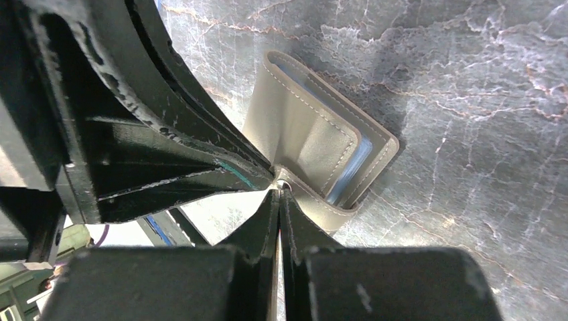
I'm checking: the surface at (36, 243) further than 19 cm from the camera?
No.
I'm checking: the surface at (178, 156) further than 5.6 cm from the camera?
Yes.
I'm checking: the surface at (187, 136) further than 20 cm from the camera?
No.
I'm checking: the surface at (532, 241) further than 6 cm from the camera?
Yes.
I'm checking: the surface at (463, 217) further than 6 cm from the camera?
Yes.
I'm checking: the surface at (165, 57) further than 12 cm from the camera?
No.
